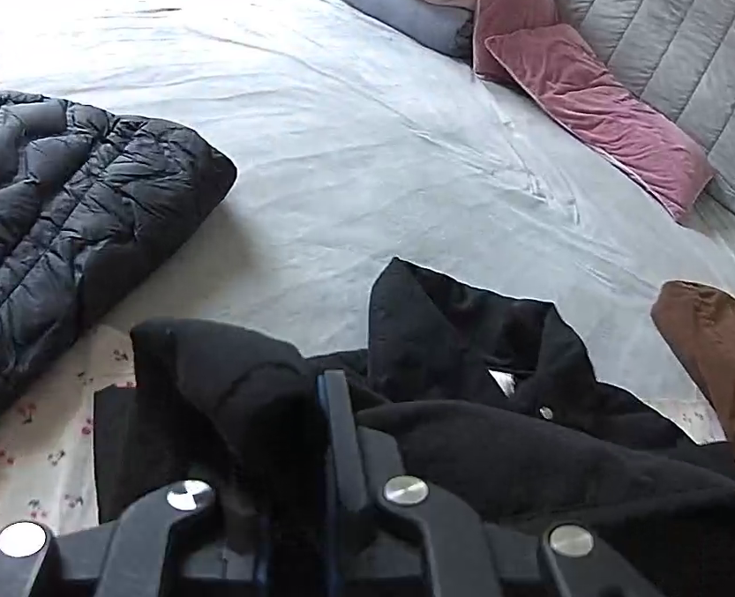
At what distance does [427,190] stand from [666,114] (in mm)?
1041

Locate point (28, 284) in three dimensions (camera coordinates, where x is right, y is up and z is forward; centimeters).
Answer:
(-21.6, 0.6, 30.2)

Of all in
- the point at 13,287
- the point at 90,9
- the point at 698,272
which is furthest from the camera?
the point at 698,272

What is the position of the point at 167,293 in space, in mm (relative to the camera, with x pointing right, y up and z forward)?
(-153, 3, 398)

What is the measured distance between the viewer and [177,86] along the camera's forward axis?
0.640 m

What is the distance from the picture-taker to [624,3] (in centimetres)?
125.1

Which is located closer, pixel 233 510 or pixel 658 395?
pixel 233 510

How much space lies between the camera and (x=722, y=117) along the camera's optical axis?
48.02 inches

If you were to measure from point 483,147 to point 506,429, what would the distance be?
0.745 metres

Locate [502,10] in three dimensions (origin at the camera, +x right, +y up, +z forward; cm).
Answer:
(34.9, 69.0, 116.8)

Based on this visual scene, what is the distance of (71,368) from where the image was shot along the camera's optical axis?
0.314 metres

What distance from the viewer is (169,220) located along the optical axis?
0.403 m

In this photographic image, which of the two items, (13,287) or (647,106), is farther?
(647,106)

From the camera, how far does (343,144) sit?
69.0cm

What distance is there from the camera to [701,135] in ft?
4.133

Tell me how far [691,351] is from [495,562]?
71.3cm

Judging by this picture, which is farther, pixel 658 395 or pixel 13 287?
pixel 658 395

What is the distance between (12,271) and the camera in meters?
0.303

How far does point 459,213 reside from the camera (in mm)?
678

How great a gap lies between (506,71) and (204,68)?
32.10 inches

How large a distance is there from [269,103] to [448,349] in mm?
461

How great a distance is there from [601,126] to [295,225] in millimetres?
948

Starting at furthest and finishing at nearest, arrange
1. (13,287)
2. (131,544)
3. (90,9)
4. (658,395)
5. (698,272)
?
(698,272) > (90,9) > (658,395) > (13,287) > (131,544)
